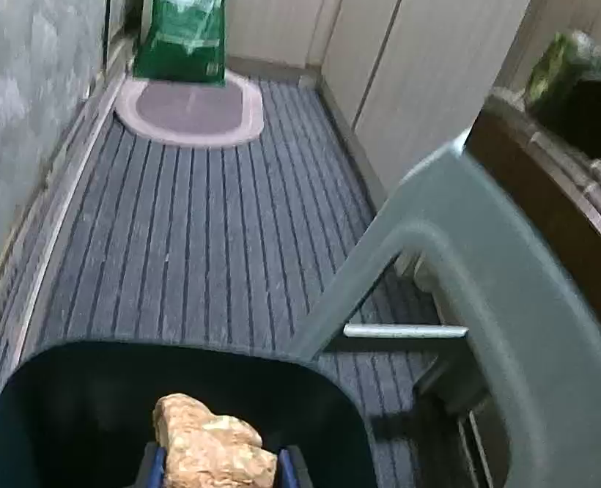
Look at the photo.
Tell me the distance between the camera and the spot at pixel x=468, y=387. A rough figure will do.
0.59 m.
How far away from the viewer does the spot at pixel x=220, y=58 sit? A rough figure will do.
1.26 m.
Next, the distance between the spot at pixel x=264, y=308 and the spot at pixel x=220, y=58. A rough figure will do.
0.90 m.
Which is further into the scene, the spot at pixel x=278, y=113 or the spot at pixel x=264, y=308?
The spot at pixel x=278, y=113.
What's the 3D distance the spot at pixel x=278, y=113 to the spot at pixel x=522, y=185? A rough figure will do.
1.11 m.
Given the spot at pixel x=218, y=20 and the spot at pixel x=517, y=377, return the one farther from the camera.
The spot at pixel x=218, y=20.
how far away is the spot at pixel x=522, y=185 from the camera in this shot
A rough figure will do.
0.21 m.
